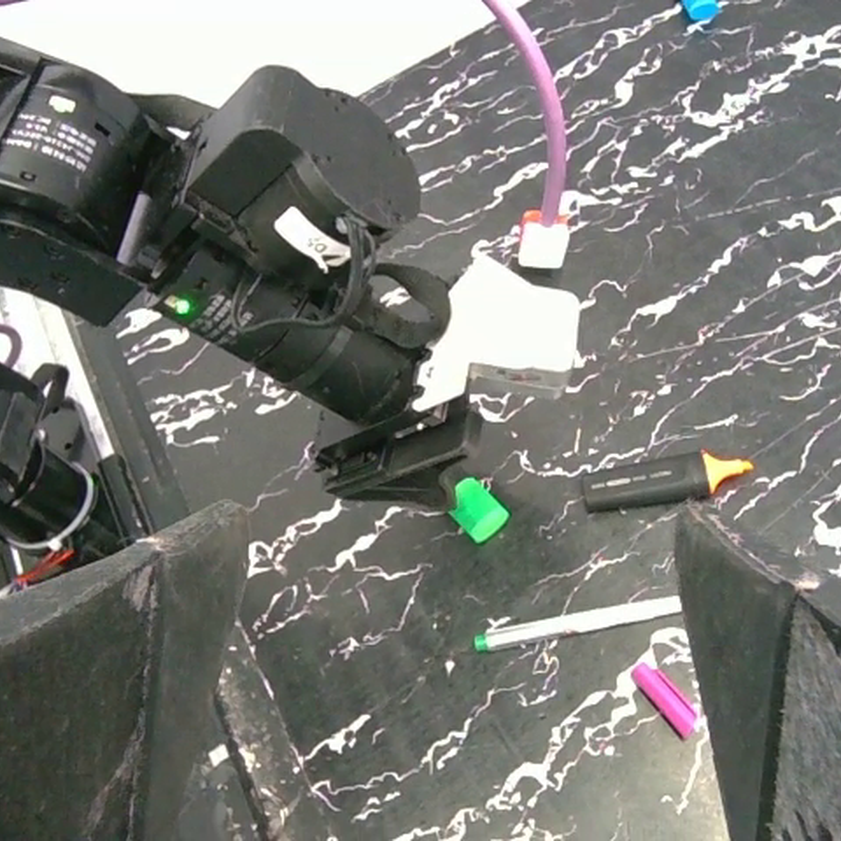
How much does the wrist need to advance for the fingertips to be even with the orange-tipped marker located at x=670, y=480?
0.180 m
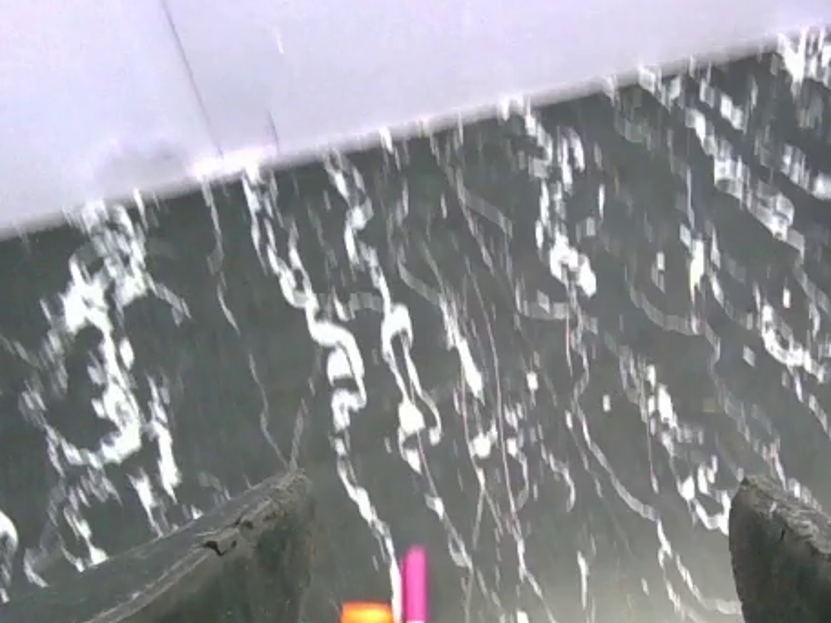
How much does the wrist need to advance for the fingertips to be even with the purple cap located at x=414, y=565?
0.119 m
